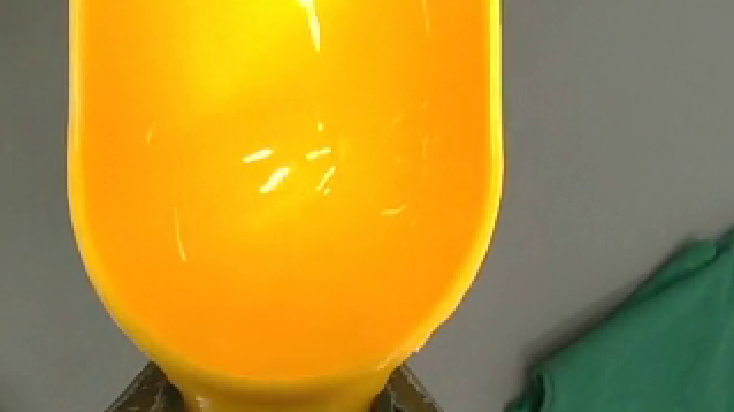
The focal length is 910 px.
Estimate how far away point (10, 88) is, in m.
0.296
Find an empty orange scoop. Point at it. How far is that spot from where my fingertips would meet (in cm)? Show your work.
Where the fingertips would meet: pixel (283, 358), depth: about 14.9 cm
Empty orange scoop: pixel (286, 24), depth: about 11.1 cm
Ahead = object depth - fingertip depth = 11.1 - 14.9 = -3.8 cm
Right of the fingertips: about 0.1 cm
Down from the fingertips: about -4.6 cm
Total distance = sqrt(ahead^2 + right^2 + down^2) = sqrt((-3.8)^2 + 0.1^2 + (-4.6)^2) = 6.0 cm
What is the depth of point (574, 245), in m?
0.473
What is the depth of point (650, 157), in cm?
49.7
